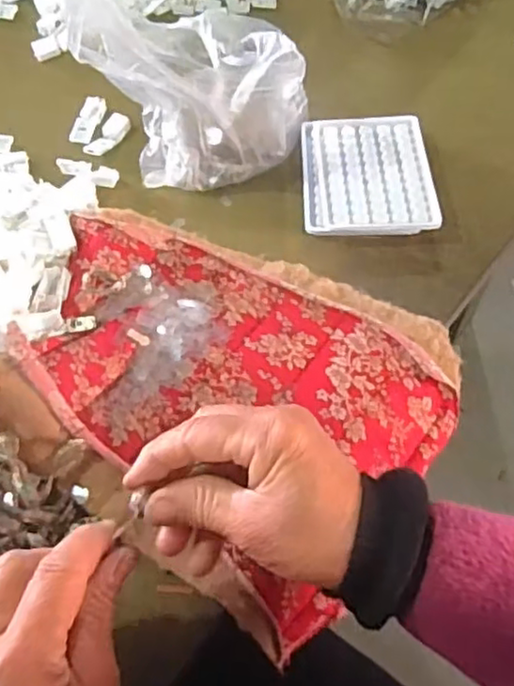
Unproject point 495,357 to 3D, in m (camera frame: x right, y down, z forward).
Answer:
(0.454, 0.022, 1.282)

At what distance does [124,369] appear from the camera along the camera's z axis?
0.476 m

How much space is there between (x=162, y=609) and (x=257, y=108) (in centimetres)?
36.2

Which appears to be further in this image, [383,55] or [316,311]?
[383,55]

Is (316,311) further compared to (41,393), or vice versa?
(316,311)

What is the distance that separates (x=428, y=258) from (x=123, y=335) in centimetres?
24.8

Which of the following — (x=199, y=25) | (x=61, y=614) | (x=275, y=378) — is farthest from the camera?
(x=199, y=25)

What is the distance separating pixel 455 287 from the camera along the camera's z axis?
1.694 feet

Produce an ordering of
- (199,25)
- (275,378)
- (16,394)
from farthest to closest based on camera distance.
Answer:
1. (199,25)
2. (275,378)
3. (16,394)

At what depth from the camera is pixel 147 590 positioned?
412 millimetres

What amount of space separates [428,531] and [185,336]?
23.8 centimetres

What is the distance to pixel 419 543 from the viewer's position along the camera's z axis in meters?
0.311

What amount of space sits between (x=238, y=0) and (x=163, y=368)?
18.39 inches

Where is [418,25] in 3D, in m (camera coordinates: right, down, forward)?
(0.174, -0.343, 0.682)

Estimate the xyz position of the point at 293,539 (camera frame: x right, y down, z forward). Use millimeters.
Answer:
(16, 88, 315)

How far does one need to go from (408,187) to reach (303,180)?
0.089 metres

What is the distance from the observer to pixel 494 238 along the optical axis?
0.535 m

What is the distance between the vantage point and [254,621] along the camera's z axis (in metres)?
0.417

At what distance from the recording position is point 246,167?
0.557 meters

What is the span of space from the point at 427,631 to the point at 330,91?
0.486 meters

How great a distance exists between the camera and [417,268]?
1.725 ft

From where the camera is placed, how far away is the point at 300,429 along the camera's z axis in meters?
0.323
